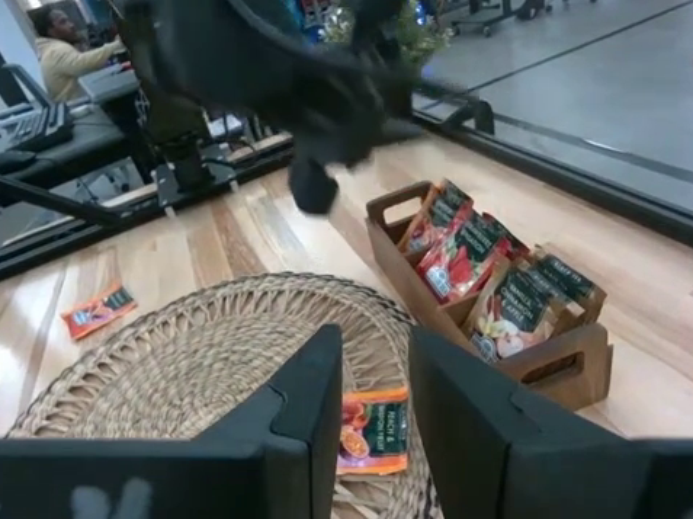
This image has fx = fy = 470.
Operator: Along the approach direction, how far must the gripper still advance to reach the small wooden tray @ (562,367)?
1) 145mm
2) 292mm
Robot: 1) 145mm
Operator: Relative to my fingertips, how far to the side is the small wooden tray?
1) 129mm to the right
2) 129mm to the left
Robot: 1) 129mm to the right
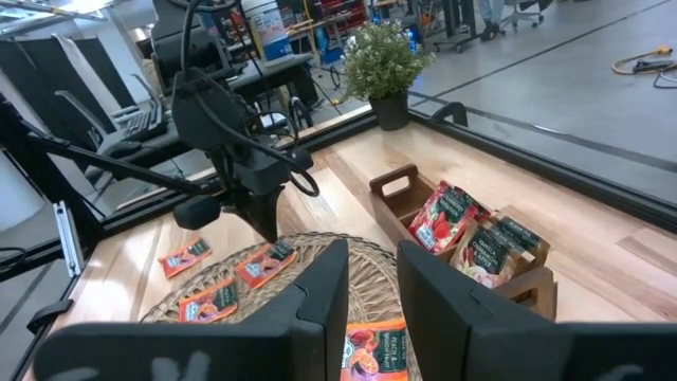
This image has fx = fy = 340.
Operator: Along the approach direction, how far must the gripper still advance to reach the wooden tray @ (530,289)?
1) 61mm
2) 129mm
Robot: 2) 129mm
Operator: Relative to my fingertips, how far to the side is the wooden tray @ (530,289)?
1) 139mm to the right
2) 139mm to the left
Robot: 1) 139mm to the right
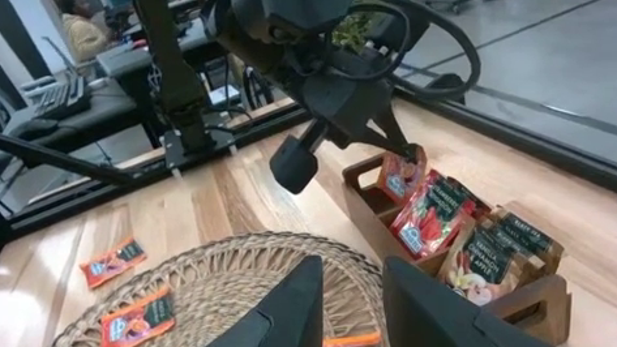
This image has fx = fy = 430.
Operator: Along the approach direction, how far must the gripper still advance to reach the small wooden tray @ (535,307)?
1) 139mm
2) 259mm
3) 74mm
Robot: 1) 139mm
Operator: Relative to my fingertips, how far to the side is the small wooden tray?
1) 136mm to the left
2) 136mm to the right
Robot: 2) 136mm to the right
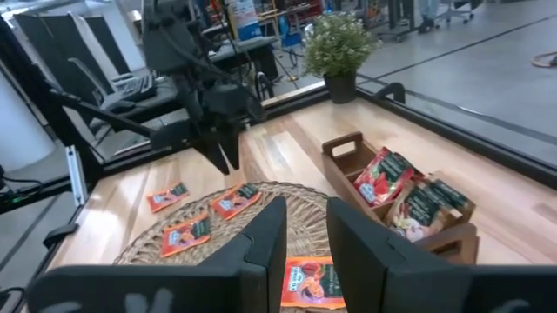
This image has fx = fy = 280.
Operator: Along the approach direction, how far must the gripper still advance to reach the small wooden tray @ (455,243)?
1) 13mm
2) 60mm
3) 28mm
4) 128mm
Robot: 4) 128mm
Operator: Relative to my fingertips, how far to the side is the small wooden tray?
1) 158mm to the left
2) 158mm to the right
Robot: 2) 158mm to the right
